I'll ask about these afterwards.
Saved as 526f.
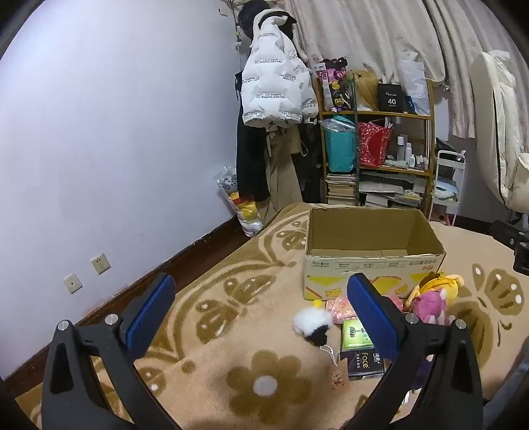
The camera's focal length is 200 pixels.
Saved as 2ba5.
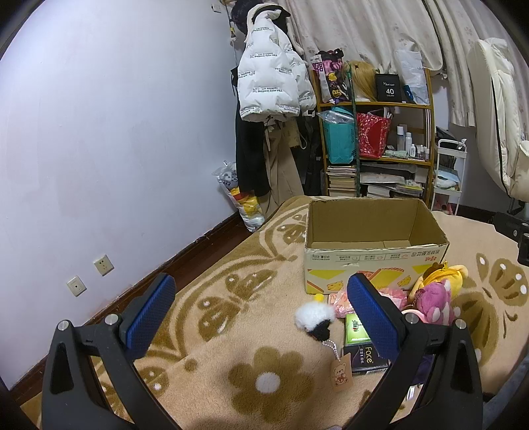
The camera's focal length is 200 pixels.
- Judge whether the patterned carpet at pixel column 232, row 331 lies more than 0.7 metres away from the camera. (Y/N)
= N
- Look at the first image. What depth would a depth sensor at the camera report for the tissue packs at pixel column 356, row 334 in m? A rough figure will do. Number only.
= 0.24
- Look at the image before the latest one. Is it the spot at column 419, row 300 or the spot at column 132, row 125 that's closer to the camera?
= spot at column 419, row 300
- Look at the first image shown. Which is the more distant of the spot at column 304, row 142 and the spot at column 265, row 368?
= spot at column 304, row 142
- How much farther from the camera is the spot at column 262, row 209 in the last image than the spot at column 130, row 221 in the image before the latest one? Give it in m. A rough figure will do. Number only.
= 0.41
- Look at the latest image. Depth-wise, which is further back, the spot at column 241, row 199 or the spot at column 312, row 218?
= spot at column 241, row 199
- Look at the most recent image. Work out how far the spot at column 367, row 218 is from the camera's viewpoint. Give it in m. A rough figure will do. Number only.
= 0.38
